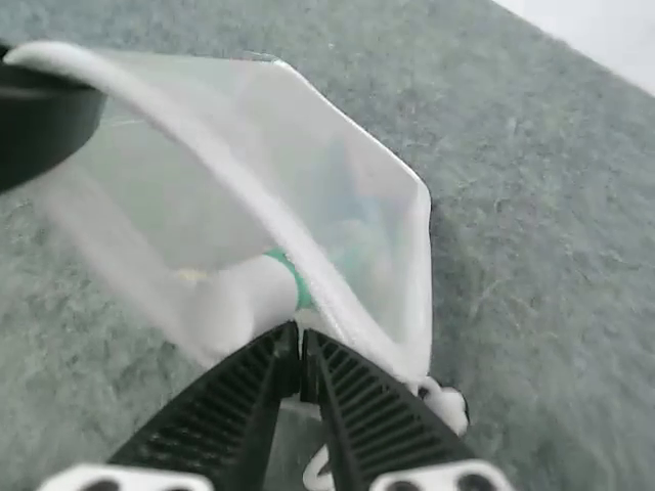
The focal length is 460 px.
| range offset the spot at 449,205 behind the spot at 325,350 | 0.233 m |
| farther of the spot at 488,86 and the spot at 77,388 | the spot at 488,86 |
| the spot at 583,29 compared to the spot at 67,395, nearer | the spot at 67,395 |
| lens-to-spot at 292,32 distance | 0.427 m |
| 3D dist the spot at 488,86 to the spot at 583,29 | 0.122 m |
